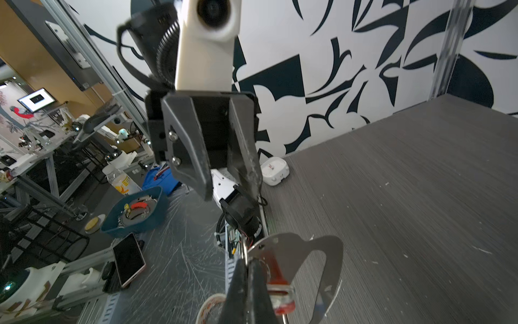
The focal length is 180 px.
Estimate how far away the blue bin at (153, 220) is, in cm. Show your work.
True span ≈ 25.4 cm
Edge pixels: (101, 225), (167, 203)
Span in the image = √((167 − 101)² + (225 − 203)²) = 70 px
Distance = focal length × true span ÷ span in the image = 180 × 25.4 ÷ 70 = 65.3 cm
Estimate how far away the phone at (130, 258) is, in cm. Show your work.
True span ≈ 8.9 cm
Edge pixels: (115, 264), (142, 255)
Span in the image = √((142 − 115)² + (264 − 255)²) = 28 px
Distance = focal length × true span ÷ span in the image = 180 × 8.9 ÷ 28 = 57.2 cm
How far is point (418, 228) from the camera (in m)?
0.385
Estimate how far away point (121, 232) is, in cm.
64.8
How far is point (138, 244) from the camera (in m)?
0.619
